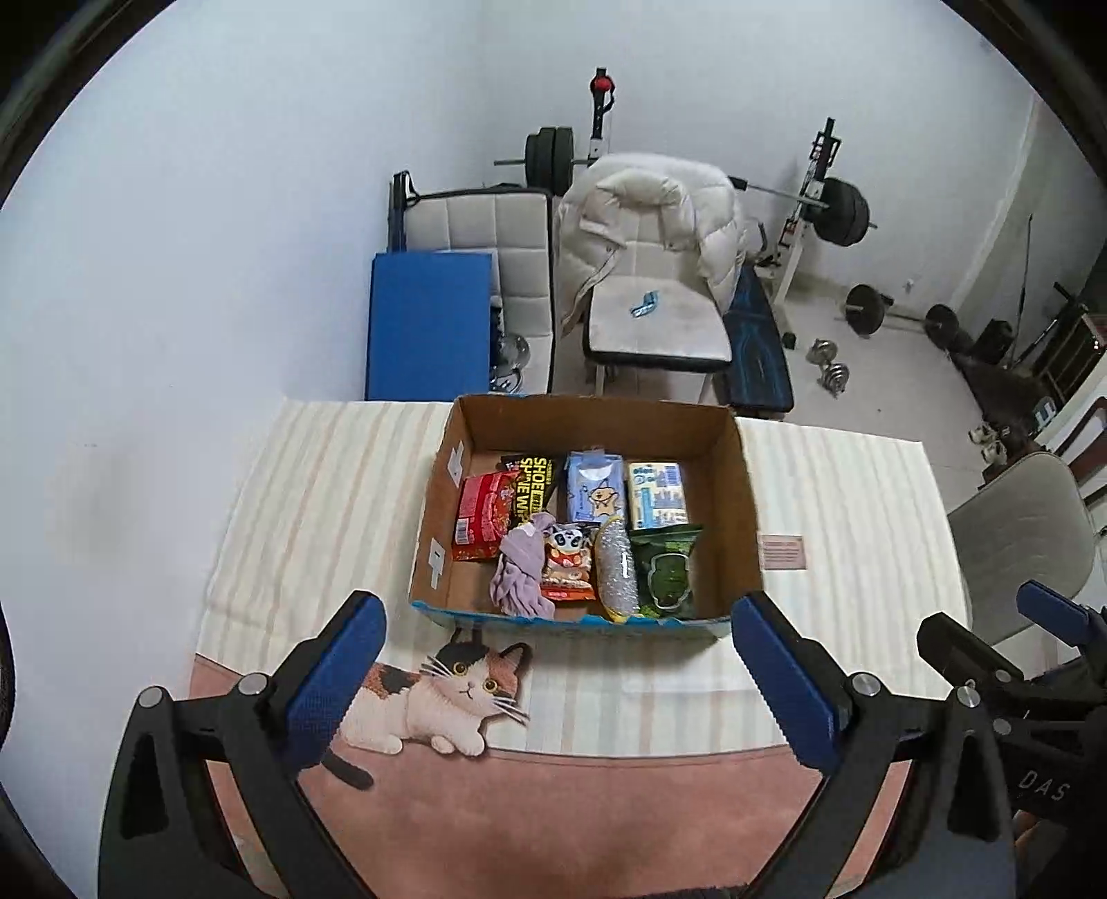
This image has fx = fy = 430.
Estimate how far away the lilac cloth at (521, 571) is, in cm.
43.9
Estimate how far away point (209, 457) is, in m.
0.466
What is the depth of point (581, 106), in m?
1.386
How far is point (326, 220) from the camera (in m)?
0.634
